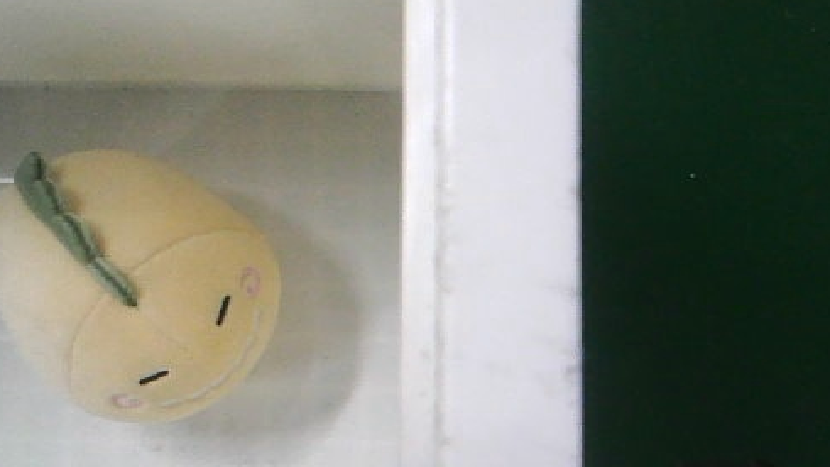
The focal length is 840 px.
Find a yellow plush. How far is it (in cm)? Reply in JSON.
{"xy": [136, 288], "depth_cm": 22.7}
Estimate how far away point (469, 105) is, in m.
0.093
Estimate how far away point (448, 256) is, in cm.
9.1
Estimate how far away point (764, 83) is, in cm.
31.2
